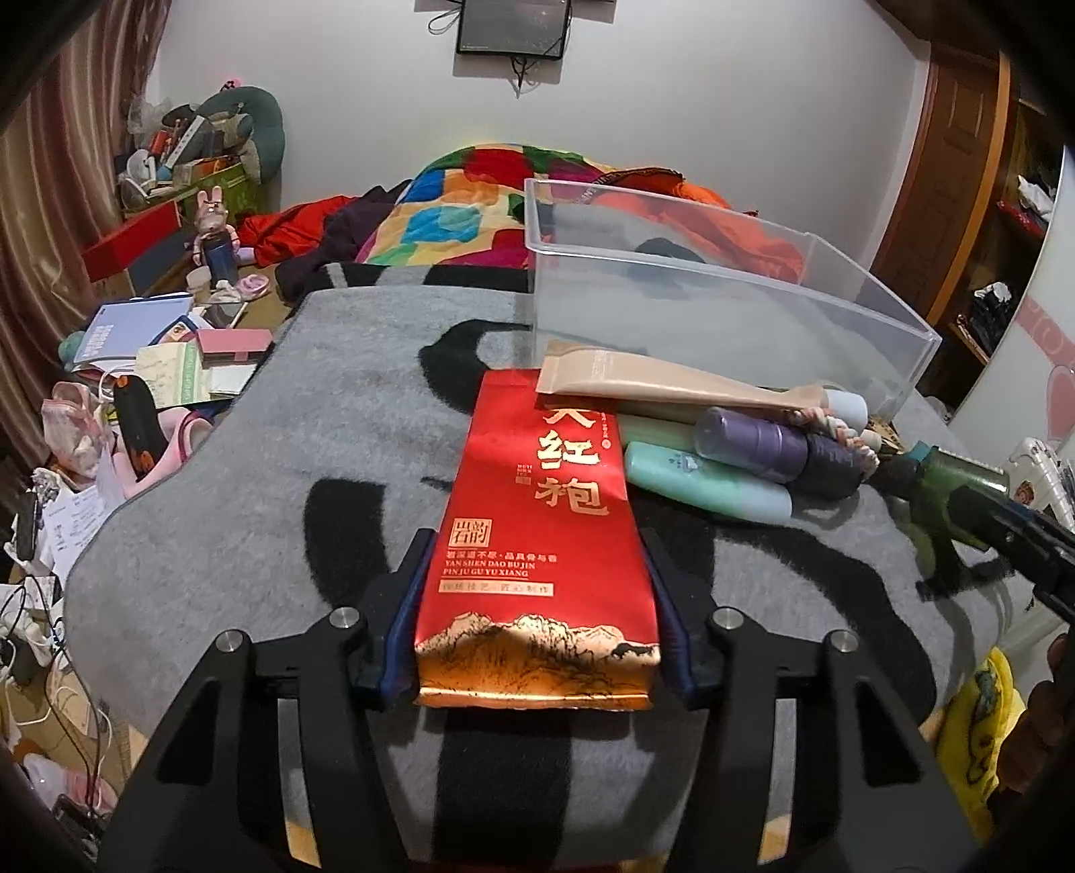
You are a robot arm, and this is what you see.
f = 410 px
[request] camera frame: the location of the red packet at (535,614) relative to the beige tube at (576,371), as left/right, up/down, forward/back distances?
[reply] left 15 mm; down 63 mm; back 72 mm
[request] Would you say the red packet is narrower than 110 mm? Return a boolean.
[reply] true
